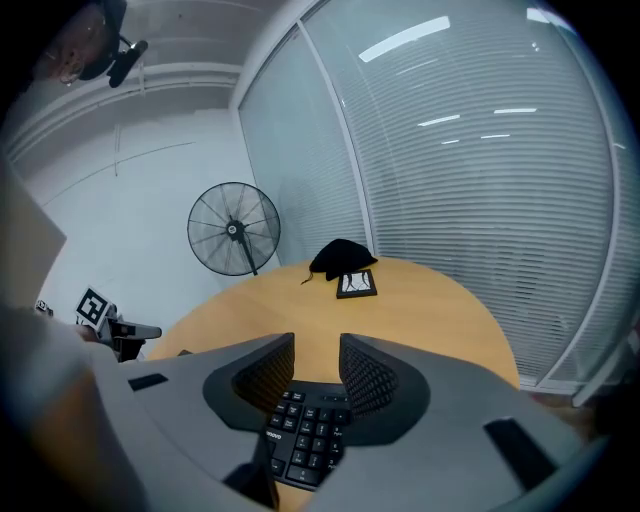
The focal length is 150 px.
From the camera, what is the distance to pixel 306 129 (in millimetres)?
730

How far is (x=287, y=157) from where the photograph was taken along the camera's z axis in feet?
3.041

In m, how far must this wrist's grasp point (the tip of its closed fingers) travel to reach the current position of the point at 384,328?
0.227

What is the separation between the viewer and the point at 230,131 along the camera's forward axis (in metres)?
1.218

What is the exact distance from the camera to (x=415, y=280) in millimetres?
392

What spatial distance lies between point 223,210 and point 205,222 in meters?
0.175

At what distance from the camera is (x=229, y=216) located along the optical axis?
1115 mm

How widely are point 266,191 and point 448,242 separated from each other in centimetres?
136.8

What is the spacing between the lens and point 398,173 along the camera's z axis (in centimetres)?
53.4

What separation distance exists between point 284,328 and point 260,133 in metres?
1.456

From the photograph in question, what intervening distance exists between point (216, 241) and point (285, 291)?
0.952 meters

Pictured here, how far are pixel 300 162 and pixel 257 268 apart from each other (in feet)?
3.010

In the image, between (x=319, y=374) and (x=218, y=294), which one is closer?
(x=319, y=374)

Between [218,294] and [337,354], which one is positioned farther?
[218,294]

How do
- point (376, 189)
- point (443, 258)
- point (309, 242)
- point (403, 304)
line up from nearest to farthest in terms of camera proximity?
point (403, 304), point (443, 258), point (376, 189), point (309, 242)

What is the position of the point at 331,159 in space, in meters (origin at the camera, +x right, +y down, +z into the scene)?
(0.059, -0.517, 0.717)

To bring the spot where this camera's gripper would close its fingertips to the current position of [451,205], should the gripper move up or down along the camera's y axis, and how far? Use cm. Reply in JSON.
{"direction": "up", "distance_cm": 24.5}

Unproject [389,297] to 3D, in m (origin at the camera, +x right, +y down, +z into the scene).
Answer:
(0.176, 0.103, 0.357)

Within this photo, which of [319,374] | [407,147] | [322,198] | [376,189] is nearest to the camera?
[319,374]

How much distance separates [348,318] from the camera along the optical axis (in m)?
0.326

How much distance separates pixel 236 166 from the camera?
4.266ft

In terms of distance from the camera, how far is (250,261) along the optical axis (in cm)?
125.2

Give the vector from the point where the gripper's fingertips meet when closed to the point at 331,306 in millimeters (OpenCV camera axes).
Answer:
(36, 77, 278)

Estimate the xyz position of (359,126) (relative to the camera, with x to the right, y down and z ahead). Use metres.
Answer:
(0.177, -0.589, 0.544)

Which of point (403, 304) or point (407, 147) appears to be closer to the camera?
point (403, 304)

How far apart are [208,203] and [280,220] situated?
61.5cm

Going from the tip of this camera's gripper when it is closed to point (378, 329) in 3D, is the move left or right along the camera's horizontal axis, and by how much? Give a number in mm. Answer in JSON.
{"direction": "right", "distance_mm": 122}
